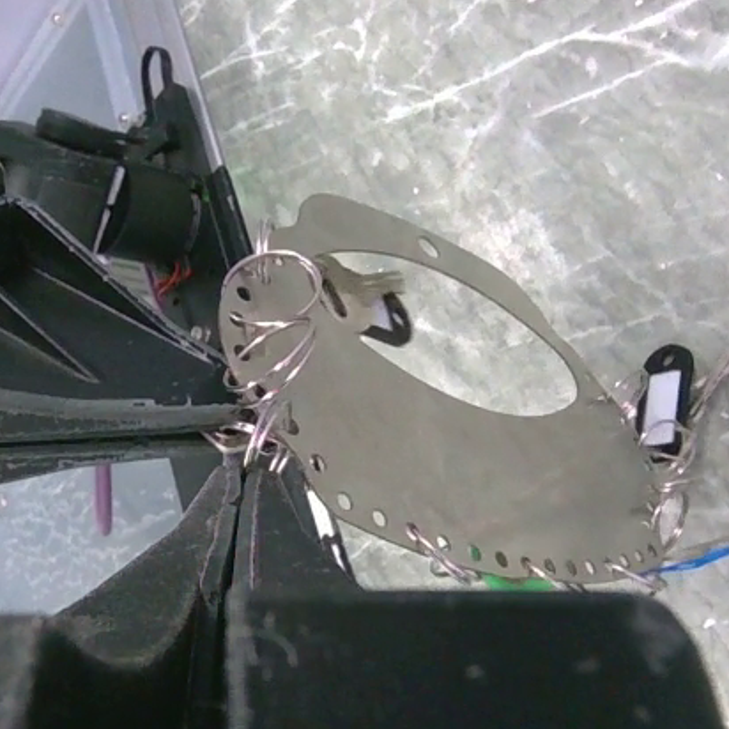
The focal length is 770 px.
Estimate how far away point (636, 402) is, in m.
0.311
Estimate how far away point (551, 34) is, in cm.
34.6
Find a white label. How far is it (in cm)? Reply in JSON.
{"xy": [664, 388], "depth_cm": 29.5}
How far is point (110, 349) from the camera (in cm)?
17.7
